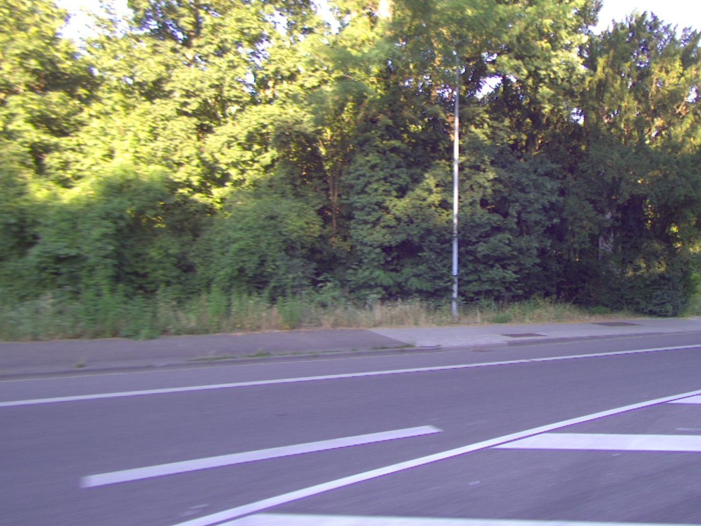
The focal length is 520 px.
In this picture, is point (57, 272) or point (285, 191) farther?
point (285, 191)

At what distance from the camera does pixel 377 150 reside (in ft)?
57.8

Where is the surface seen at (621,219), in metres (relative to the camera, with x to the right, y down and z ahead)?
(10.76, -1.66, 19.82)

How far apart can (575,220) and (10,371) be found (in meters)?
15.9

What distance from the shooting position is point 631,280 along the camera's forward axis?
19.3m

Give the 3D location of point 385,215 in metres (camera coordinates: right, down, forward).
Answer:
(1.18, -1.50, 17.12)

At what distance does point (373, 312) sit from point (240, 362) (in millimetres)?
6045

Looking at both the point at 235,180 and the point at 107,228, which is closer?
the point at 107,228

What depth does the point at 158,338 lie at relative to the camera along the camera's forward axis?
39.0 ft

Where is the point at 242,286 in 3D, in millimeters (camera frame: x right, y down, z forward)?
(-2857, 616, 14451)

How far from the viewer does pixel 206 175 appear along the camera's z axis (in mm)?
18971

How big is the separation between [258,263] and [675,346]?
11.2 m

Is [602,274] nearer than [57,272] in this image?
No

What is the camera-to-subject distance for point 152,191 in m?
14.5

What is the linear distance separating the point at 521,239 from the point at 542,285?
13.5 ft

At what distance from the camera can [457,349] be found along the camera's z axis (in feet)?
38.1

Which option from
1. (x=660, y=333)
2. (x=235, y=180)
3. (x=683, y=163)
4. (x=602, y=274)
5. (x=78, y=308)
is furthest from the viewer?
(x=602, y=274)

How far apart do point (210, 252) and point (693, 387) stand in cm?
1248

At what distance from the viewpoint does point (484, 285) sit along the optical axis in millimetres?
17365

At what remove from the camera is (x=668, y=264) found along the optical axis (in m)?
19.2

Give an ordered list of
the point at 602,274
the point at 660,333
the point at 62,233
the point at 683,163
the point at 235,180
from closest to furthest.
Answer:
the point at 62,233
the point at 660,333
the point at 683,163
the point at 235,180
the point at 602,274

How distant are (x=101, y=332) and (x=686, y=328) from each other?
1661 cm

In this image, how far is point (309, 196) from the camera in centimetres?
1856
